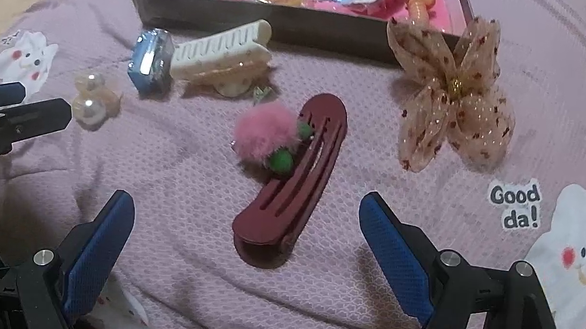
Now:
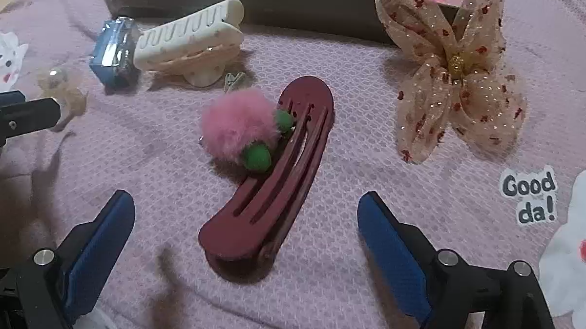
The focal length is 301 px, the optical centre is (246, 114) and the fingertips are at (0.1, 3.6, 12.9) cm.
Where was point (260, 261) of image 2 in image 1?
[282, 248]
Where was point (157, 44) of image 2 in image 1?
[193, 57]
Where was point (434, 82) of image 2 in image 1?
[434, 102]
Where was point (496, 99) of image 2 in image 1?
[488, 119]
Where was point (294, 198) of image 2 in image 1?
[311, 196]
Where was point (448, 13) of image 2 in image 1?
[449, 41]
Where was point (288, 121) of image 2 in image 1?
[308, 131]
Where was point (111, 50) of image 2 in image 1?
[148, 59]
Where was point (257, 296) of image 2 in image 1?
[277, 279]
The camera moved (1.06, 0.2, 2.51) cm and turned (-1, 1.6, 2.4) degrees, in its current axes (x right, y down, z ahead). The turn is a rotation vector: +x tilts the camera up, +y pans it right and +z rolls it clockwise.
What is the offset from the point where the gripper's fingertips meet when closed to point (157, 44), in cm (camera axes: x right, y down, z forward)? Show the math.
Same point in image 1: (193, 57)
Lens distortion: too large to triangulate
Estimated depth ≈ 17.6 cm
Right of the camera ≈ -5.4 cm
Down from the camera ≈ -4.4 cm
Offset = (right, down, depth) - fingertips = (-5.4, -4.4, 17.6) - (0.1, 3.6, 12.9) = (-5.5, -8.0, 4.7) cm
Between the fingers? no
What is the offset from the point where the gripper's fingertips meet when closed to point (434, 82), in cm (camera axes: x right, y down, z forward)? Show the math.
Same point in image 1: (434, 102)
Lens distortion: too large to triangulate
Estimated depth ≈ 13.6 cm
Right of the camera ≈ 10.0 cm
Down from the camera ≈ -1.7 cm
Offset = (right, down, depth) - fingertips = (10.0, -1.7, 13.6) - (0.1, 3.6, 12.9) = (9.9, -5.3, 0.7) cm
Between the fingers? no
